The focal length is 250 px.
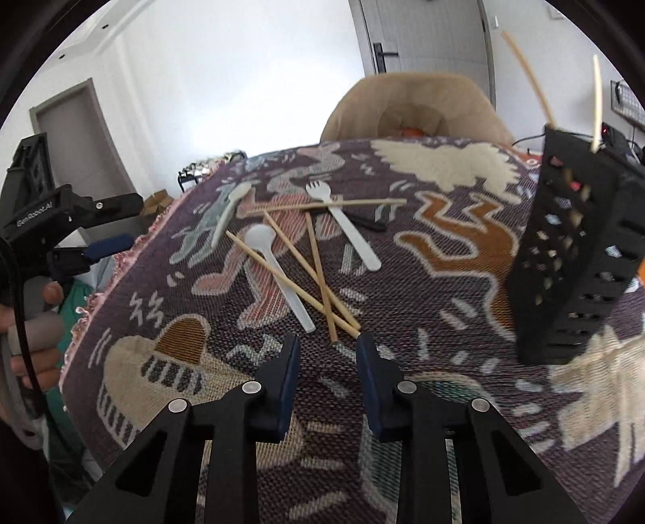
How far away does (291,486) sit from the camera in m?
0.093

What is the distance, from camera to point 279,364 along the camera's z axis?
0.092 metres

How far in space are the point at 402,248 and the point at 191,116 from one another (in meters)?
2.127

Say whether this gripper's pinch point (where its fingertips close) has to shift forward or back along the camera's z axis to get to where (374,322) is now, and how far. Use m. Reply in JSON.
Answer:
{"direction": "forward", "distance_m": 0.027}

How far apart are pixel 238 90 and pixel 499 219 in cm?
186.4

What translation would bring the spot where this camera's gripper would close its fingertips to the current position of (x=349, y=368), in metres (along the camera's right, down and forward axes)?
(0.012, 0.016, 0.007)

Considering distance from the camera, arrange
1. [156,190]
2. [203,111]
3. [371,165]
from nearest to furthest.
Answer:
1. [371,165]
2. [203,111]
3. [156,190]

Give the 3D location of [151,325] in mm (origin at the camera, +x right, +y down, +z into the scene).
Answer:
(-167, 46, 192)

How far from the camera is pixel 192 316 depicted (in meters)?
0.191

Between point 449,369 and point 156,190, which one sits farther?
point 156,190

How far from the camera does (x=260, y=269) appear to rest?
214 millimetres

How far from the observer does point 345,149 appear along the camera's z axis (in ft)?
1.380

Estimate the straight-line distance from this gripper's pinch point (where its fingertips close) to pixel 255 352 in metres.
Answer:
0.054

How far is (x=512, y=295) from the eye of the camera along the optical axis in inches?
5.36

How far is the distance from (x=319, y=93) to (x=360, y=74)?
0.301 meters

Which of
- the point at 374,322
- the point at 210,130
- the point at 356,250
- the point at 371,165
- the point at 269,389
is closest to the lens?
the point at 269,389

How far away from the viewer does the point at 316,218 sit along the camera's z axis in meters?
0.259

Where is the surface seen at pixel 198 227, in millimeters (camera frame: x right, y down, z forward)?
(-177, -70, 309)

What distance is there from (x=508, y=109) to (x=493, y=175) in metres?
1.346

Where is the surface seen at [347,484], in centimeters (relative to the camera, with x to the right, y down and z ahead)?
(1.0, 10.2, 9.0)

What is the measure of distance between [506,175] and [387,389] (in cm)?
35.8

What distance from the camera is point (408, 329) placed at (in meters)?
0.147

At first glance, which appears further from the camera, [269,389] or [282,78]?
[282,78]

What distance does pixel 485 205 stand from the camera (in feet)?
0.735

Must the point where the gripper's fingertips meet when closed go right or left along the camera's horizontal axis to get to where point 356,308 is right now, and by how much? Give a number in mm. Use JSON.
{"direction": "right", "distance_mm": 20}

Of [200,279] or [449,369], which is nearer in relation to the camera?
[449,369]

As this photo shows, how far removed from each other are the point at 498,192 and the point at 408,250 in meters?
0.172
